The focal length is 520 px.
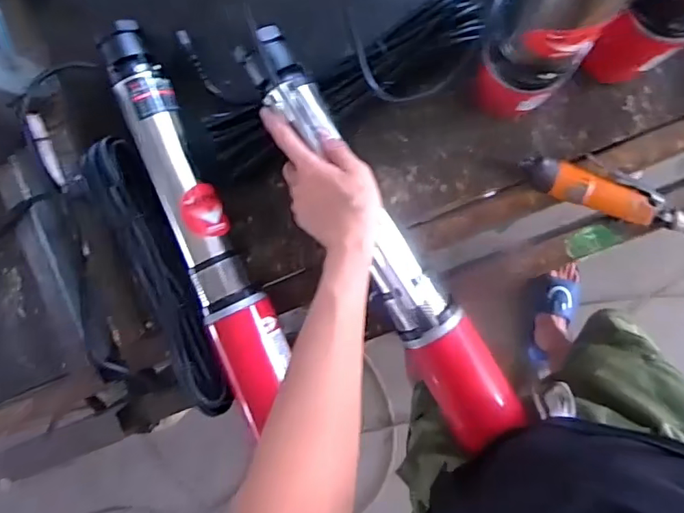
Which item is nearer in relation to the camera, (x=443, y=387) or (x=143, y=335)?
(x=443, y=387)

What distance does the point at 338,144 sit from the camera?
50.8cm

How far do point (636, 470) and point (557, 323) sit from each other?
928 mm

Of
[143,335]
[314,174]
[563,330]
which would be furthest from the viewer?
[563,330]

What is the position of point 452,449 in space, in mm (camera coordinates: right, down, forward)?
(129, 214, 625)

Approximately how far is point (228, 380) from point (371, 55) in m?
0.40

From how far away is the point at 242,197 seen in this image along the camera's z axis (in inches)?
25.21

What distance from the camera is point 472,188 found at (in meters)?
0.60

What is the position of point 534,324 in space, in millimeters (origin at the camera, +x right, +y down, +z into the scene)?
(499, 166, 1349)

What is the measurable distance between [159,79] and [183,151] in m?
0.09

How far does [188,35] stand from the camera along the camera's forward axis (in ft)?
2.04

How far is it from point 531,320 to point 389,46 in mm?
998

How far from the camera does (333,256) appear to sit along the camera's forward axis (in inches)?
19.21

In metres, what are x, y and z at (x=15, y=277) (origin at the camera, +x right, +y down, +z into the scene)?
(-0.416, 0.020, 0.708)

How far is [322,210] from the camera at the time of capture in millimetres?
513

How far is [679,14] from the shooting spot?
0.36 meters

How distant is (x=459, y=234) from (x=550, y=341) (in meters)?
0.79

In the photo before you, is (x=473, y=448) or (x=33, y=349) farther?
(x=33, y=349)

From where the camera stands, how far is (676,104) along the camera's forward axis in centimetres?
53.4

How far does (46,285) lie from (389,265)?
45.6 centimetres

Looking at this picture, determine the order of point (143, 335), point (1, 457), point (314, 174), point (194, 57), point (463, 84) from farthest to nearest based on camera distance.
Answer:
point (1, 457), point (143, 335), point (194, 57), point (463, 84), point (314, 174)

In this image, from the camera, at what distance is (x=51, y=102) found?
2.175 feet

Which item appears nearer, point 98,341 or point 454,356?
point 454,356
